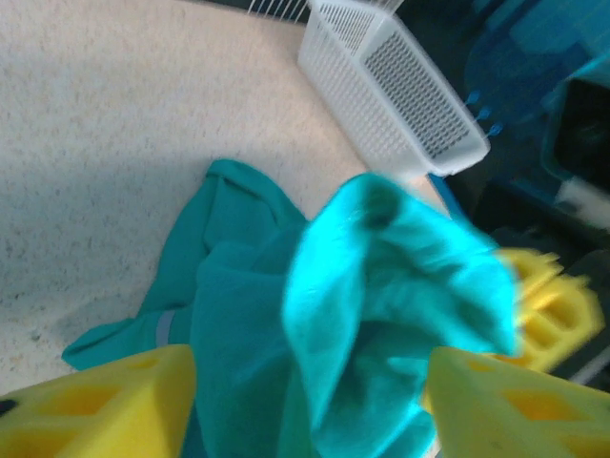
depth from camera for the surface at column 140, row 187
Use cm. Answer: Somewhere near 37.0 cm.
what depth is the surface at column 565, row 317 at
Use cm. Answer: Around 12.0 cm.
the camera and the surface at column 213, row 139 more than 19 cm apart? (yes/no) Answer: Yes
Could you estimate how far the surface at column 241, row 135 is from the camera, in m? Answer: 0.484 m.
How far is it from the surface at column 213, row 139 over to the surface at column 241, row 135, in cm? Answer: Close to 4.5 cm.
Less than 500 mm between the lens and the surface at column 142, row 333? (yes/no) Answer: Yes
